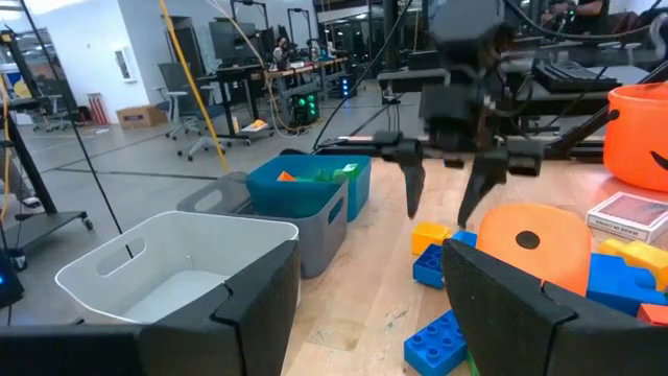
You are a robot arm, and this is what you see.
### What's the spacing between the jaw tips and the white bin at (200,245)?
(A) 48.6cm (B) 34.6cm
(B) 34.6cm

